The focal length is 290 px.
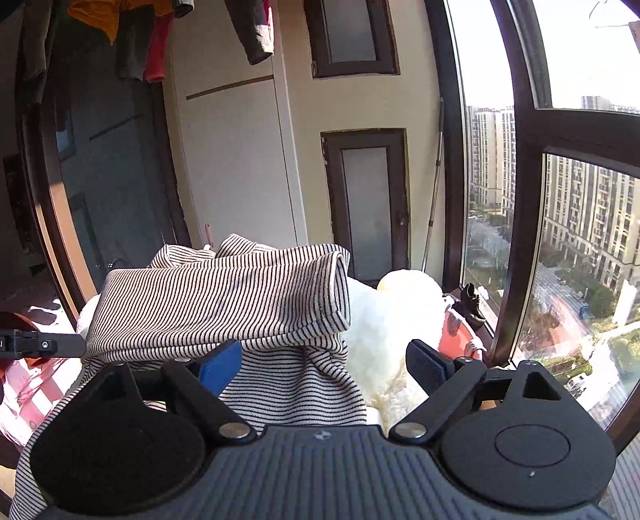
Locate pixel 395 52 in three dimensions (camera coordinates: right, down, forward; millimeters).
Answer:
(380, -1066, 1229)

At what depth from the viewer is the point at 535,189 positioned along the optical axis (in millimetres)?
765

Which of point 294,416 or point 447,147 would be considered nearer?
point 294,416

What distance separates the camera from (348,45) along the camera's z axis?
1.240m

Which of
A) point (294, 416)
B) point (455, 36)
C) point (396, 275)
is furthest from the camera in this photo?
point (455, 36)

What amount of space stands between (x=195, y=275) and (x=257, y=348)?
11.0cm

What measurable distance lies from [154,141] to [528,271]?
1849 millimetres

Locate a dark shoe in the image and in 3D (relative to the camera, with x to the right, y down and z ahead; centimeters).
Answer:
[472,304], at (75.8, 21.4, 134.2)

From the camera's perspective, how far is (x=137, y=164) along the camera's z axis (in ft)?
4.587

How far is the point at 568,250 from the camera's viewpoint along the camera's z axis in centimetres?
67.3

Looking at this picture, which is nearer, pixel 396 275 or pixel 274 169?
pixel 396 275

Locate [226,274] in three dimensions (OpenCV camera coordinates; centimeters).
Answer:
(-9.0, 1.4, 28.0)

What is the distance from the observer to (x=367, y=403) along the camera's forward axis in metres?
0.234

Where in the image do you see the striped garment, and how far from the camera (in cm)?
(224, 296), 25.9 cm

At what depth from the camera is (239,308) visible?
0.244 meters

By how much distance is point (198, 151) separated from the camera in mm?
1456

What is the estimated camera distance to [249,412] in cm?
18.5

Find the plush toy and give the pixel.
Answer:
(395,316)

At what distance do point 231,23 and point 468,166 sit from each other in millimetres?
1457

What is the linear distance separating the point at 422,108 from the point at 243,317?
4.903ft
